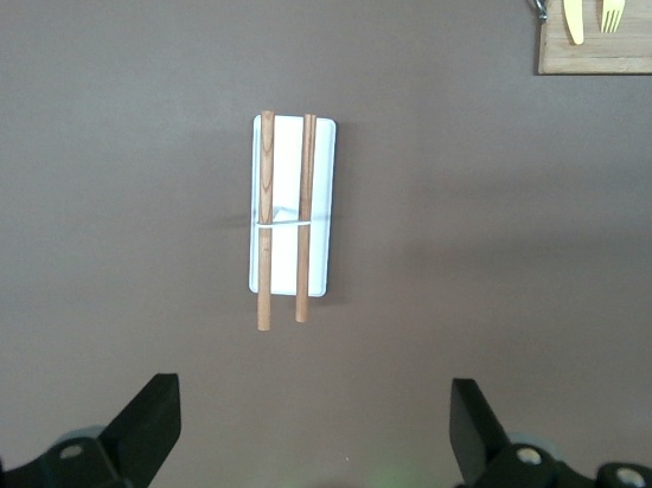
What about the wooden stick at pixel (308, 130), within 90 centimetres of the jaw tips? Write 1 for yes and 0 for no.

1

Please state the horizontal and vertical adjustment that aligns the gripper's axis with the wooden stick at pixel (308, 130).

left 2.9 centimetres / up 13.9 centimetres

